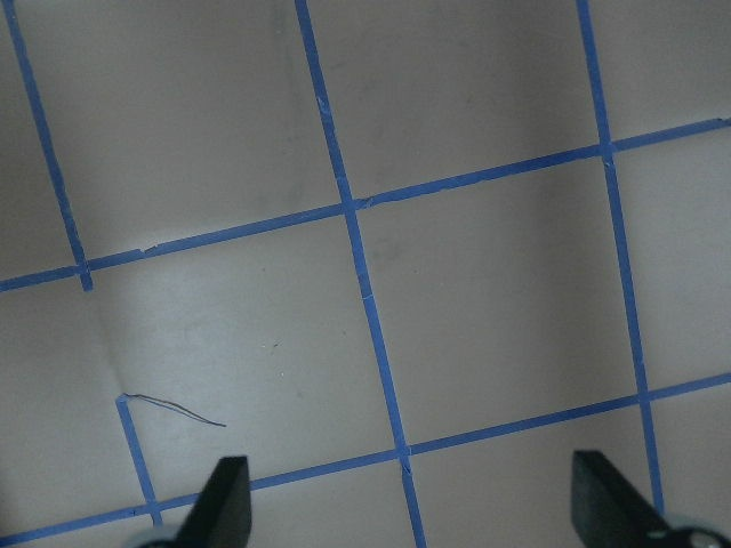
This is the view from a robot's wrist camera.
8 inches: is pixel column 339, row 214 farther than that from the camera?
Yes.
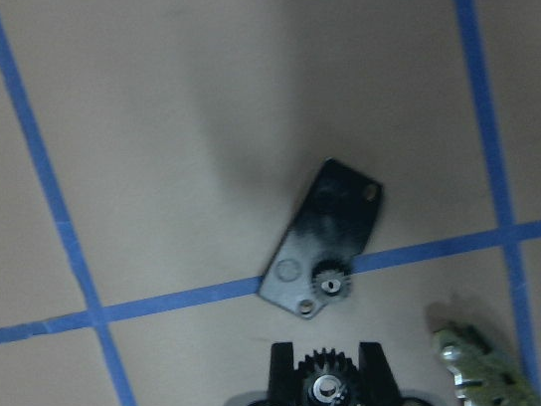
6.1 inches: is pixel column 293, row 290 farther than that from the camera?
Yes.
